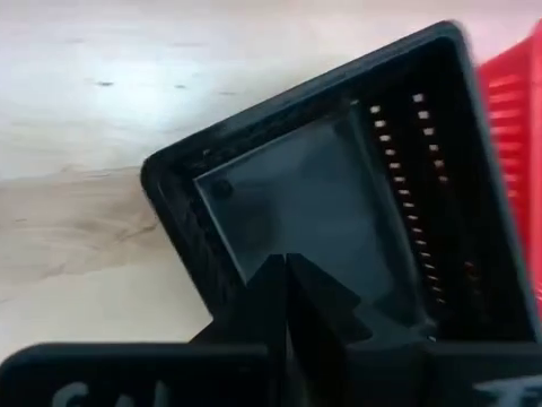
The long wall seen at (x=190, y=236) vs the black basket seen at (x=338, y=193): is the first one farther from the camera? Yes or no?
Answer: no
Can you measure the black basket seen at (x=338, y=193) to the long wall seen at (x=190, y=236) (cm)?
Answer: 9.2 cm or so.
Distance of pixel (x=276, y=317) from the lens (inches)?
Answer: 2.7 in from the camera.
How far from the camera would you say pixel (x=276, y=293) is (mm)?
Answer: I'd say 78 mm.
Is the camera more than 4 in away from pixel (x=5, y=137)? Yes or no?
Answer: yes
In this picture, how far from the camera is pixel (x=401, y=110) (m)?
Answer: Roughly 0.158 m from the viewpoint.
